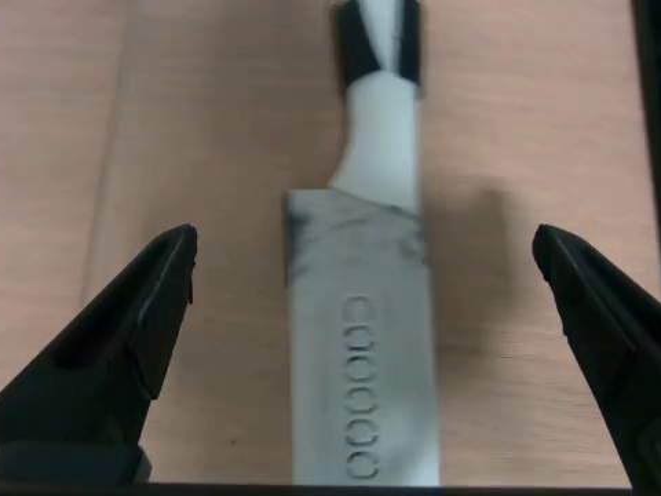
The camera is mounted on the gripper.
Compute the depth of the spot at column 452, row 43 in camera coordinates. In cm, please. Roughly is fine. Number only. 19
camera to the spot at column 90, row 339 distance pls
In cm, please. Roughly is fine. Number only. 8
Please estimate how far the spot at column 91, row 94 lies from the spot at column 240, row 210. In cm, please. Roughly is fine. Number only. 8
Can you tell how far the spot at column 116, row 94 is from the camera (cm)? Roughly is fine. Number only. 18
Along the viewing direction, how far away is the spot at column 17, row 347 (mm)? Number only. 155
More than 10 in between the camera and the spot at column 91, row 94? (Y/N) N
